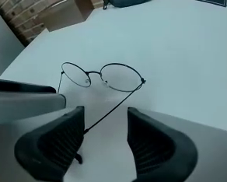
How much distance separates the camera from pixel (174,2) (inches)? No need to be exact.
About 10 in.
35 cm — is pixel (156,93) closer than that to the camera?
yes
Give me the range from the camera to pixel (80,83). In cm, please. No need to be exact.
Its depth is about 21 cm.
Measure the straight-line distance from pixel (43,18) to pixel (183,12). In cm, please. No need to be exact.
Looks like 49 cm.
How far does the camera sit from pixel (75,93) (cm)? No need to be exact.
Pixel (75,93) sits about 20 cm away.
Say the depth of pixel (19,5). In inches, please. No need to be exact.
17 in or so.
